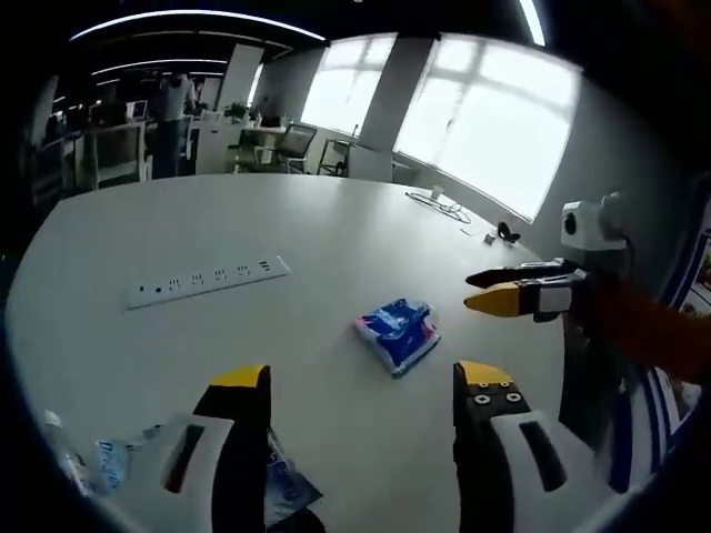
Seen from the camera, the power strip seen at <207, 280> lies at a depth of 31.4 cm.
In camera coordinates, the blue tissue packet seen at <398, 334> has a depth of 32.3 cm.
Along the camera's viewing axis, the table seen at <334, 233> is 58.0 cm out.
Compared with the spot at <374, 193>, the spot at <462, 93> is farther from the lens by 74.7 cm.
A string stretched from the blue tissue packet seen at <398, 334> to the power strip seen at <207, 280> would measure 30.7 cm.
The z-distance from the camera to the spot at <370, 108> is 257.3 cm.
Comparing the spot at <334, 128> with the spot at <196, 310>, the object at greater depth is the spot at <334, 128>.
